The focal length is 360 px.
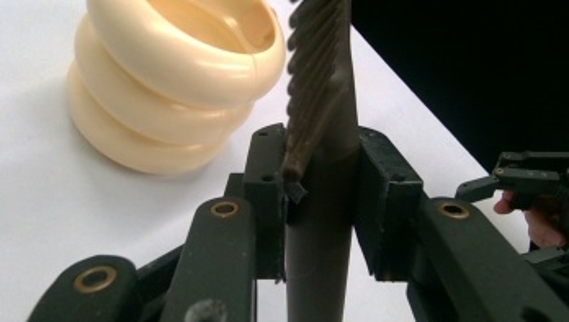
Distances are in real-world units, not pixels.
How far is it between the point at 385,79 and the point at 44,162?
0.418 metres

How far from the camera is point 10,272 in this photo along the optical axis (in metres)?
0.155

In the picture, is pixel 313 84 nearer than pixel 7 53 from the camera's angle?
Yes

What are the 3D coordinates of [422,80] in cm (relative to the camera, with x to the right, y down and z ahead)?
(39.8, -23.1, 101.9)

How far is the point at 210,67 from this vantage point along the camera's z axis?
155mm

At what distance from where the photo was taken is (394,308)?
0.892 ft

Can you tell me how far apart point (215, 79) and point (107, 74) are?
5.3cm

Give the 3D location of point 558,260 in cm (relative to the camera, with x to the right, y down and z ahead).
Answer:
(19.8, 7.2, 25.9)

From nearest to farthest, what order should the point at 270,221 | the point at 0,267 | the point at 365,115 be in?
the point at 270,221
the point at 0,267
the point at 365,115

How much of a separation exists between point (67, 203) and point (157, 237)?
0.162ft

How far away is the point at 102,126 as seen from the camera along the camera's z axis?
186 millimetres

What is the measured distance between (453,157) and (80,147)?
43.7cm

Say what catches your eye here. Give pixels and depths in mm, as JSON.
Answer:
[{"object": "cup", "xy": [170, 77], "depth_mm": 153}]

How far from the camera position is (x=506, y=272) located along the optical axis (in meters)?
0.056

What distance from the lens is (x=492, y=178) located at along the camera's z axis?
30.9 centimetres

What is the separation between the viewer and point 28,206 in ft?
0.564

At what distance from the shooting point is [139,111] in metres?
0.170

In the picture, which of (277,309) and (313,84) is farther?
(277,309)
